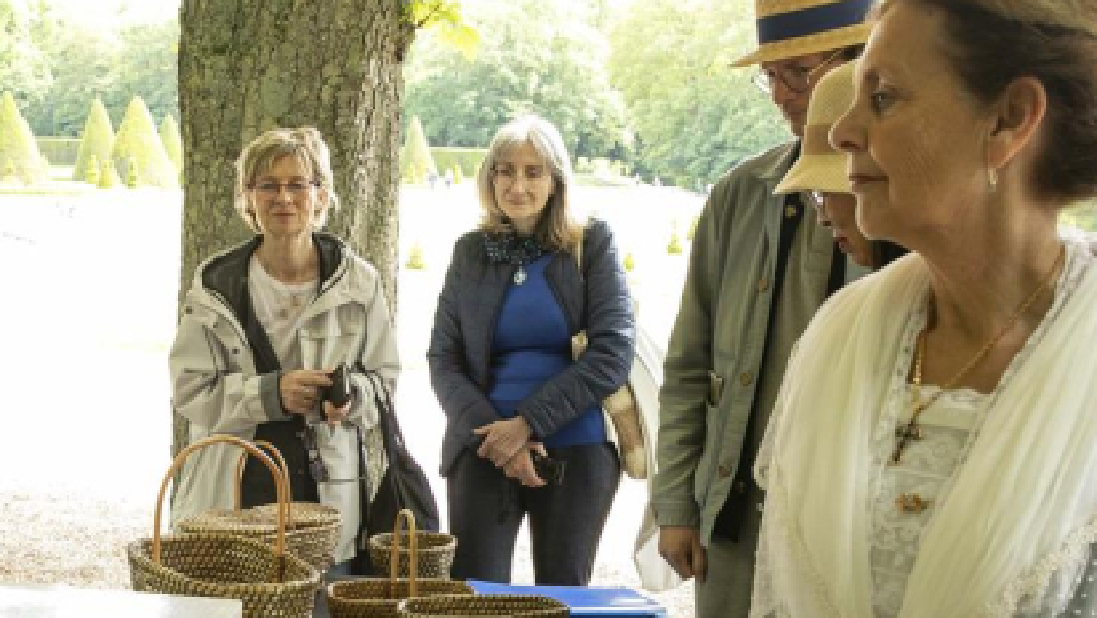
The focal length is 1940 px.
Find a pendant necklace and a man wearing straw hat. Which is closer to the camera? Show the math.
Pendant necklace: at (965, 368), depth ≈ 176.0 cm
Man wearing straw hat: at (746, 310), depth ≈ 319.4 cm
Depths: 176.0 < 319.4
Answer: pendant necklace
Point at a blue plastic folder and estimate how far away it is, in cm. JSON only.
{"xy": [587, 603], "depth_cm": 303.2}
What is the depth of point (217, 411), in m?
3.74
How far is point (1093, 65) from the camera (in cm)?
165.3
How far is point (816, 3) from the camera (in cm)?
291.2
